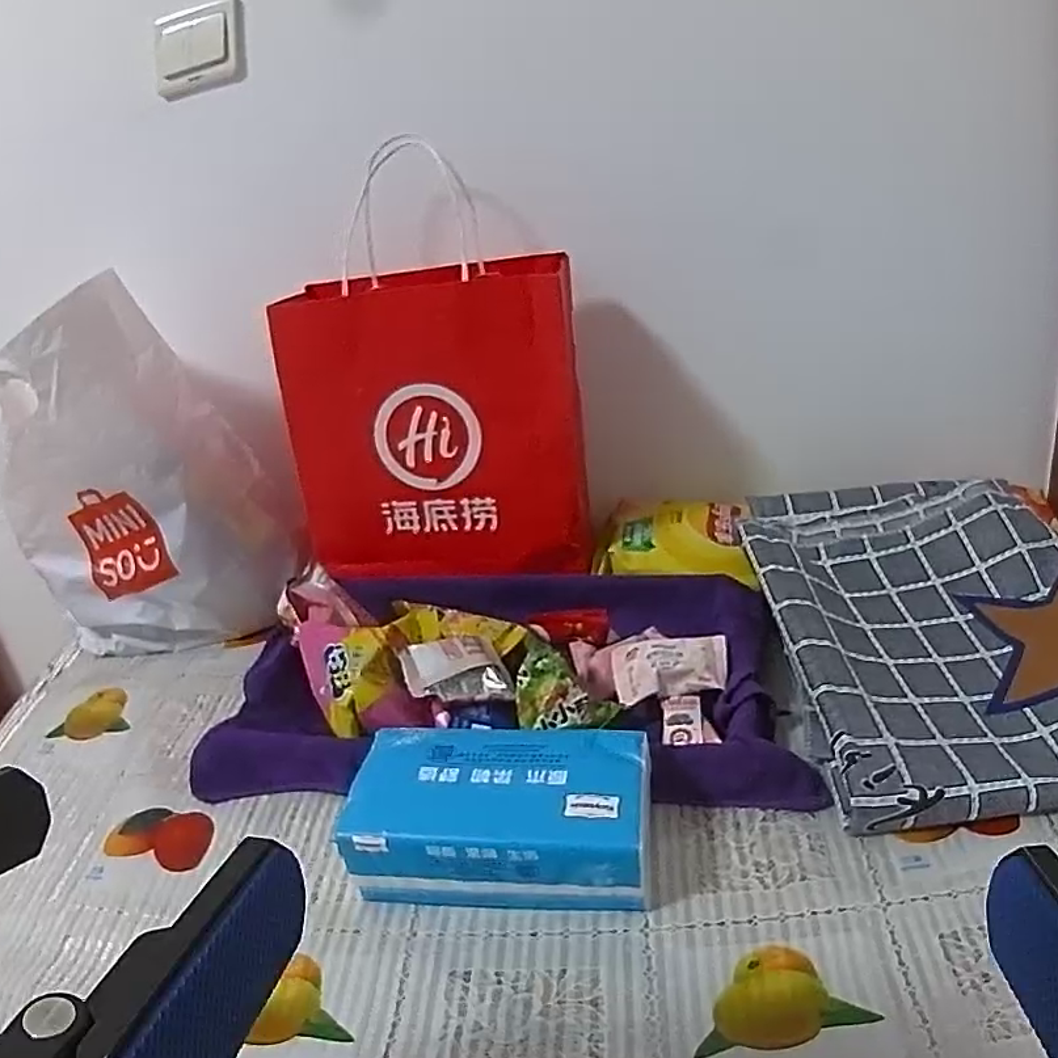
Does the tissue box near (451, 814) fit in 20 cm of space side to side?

yes

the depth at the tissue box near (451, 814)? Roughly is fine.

approximately 38 cm

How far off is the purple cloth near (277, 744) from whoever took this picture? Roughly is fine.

approximately 46 cm

